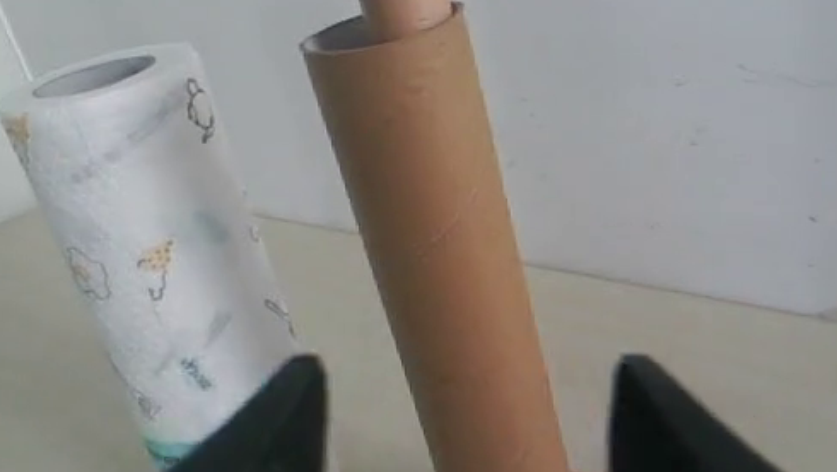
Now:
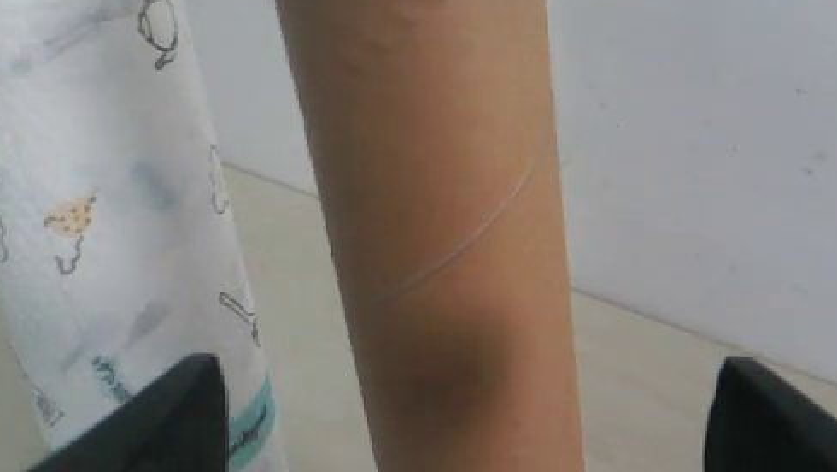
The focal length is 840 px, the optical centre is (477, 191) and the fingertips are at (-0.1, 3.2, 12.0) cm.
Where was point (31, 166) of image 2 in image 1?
[124, 225]
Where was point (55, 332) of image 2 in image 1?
[151, 346]
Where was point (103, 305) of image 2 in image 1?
[184, 319]
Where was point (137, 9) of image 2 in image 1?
[186, 102]
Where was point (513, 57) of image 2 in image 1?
[464, 113]
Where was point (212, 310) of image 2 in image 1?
[261, 313]
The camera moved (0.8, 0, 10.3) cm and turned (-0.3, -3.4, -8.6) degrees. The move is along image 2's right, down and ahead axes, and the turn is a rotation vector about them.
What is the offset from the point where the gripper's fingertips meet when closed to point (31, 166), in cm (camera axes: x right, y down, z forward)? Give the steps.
In image 1: (124, 225)
Lens distortion: small
With the camera's turn undone = (124, 225) rotated by (0.3, 3.4, 8.6) degrees = (180, 172)
Parallax in x = 180 - 31 = 149 px
Pixels from centre = 180 - 477 = -297 px
Depth = (focal length * move right - pixels from centre * move ahead) / parallax = (840 * 0.8 - (-297) * 10.3) / 149 = (672 - (-3059.1)) / 149 = 3731.1 / 149 = 25.0 cm
Right of the camera ~ -13.1 cm
Down from the camera ~ -0.7 cm
From the fingertips = (right, down, depth) - fingertips = (-13.1, -0.7, 25.0) - (-0.1, 3.2, 12.0) = (-13.0, -3.9, 13.0) cm
Is that point where the fingertips would close? no
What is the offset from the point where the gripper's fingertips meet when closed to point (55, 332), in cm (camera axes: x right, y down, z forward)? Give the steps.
In image 1: (151, 346)
Lens distortion: small
With the camera's turn undone = (151, 346) rotated by (0.3, 3.4, 8.6) degrees = (189, 293)
Parallax in x = 189 - 55 = 134 px
Pixels from centre = 189 - 477 = -288 px
Depth = (focal length * move right - pixels from centre * move ahead) / parallax = (840 * 0.8 - (-288) * 10.3) / 134 = (672 - (-2966.4)) / 134 = 3638.4 / 134 = 27.2 cm
Right of the camera ~ -13.5 cm
Down from the camera ~ 4.5 cm
From the fingertips = (right, down, depth) - fingertips = (-13.5, 4.5, 27.2) - (-0.1, 3.2, 12.0) = (-13.4, 1.3, 15.2) cm
Is that point where the fingertips would close? no
